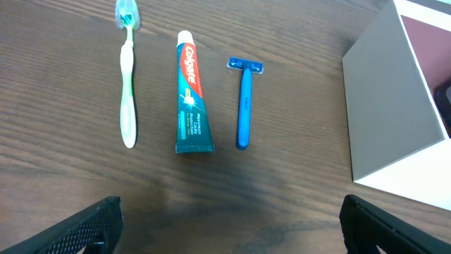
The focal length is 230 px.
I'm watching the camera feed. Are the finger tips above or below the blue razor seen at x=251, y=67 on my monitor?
below
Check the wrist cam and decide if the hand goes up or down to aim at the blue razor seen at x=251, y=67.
up
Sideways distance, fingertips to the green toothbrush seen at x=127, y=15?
left: 11.3 centimetres
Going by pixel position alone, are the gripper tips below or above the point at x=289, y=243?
above
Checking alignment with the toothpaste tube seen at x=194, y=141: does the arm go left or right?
left
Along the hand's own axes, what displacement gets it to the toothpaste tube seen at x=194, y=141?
left: 2.8 centimetres, down: 2.8 centimetres, forward: 10.7 centimetres
